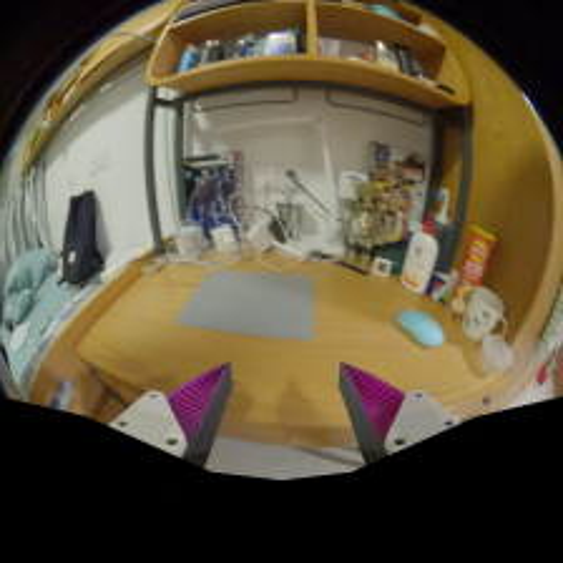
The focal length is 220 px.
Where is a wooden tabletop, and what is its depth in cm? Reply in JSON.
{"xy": [177, 348], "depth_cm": 32.9}
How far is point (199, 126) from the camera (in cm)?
58.6
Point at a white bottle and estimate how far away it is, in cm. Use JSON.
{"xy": [420, 257], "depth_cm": 43.8}
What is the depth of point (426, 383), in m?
0.26
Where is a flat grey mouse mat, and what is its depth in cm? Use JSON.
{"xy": [252, 302], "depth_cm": 44.5}
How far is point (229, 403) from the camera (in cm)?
25.3
